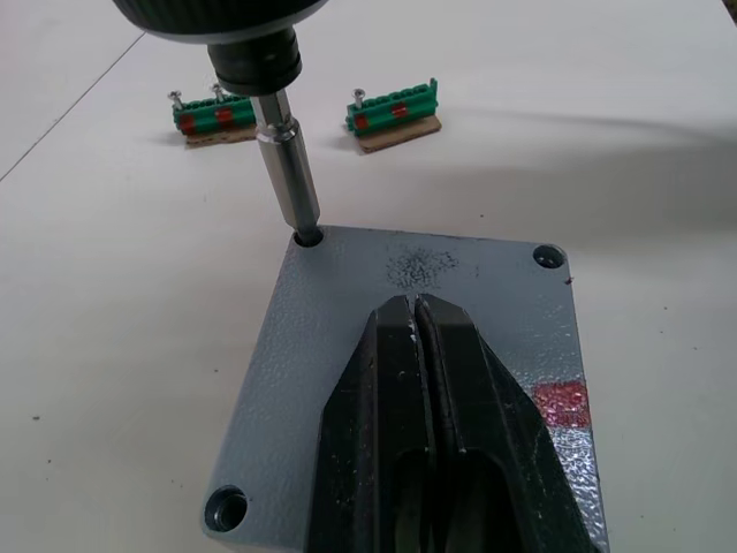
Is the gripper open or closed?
It looks closed.
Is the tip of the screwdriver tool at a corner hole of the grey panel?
Yes, it is.
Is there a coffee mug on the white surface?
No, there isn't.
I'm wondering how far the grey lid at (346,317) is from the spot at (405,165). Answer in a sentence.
The spot at (405,165) and the grey lid at (346,317) are 13.8cm apart.
